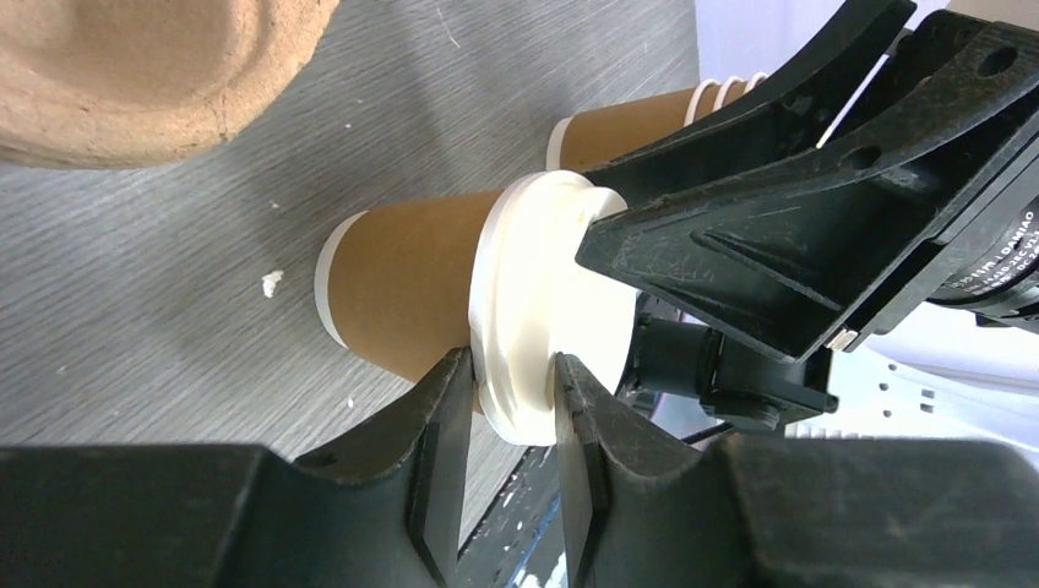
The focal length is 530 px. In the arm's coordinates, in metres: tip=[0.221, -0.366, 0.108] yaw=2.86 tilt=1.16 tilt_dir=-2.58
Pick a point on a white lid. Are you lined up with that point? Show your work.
White lid: pixel (550, 309)
Going straight down, the gripper lands at: (423, 347)
Offset right in the image ≈ 0.006 m
Offset up in the image ≈ 0.015 m
Image right, in the arm's axes = (cos(yaw), sin(yaw)) = (cos(2.86), sin(2.86)) = (-0.961, 0.278)
Image up, in the arm's axes = (-sin(yaw), cos(yaw)) = (-0.278, -0.961)
Move = offset right × image right + offset up × image up = 0.006 × (-0.961, 0.278) + 0.015 × (-0.278, -0.961) = (-0.010, -0.013) m
New position = tip + move = (0.221, -0.366) + (-0.010, -0.013) = (0.211, -0.379) m
Length of the move = √((-0.010)² + (-0.013)²) = 0.016 m
Lined up (within 0.02 m)? 0.016 < 0.02, so yes
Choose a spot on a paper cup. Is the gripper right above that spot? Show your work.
Paper cup: pixel (604, 134)
Going straight down, the gripper lands at: (423, 347)
Offset right in the image ≈ 0.164 m
Offset up in the image ≈ 0.092 m
Image right, in the arm's axes = (cos(yaw), sin(yaw)) = (cos(2.86), sin(2.86)) = (-0.961, 0.278)
Image up, in the arm's axes = (-sin(yaw), cos(yaw)) = (-0.278, -0.961)
Move = offset right × image right + offset up × image up = 0.164 × (-0.961, 0.278) + 0.092 × (-0.278, -0.961) = (-0.183, -0.043) m
New position = tip + move = (0.221, -0.366) + (-0.183, -0.043) = (0.038, -0.409) m
Length of the move = √((-0.183)² + (-0.043)²) = 0.188 m
Lined up (within 0.02 m)? 0.188 ≥ 0.02, so no
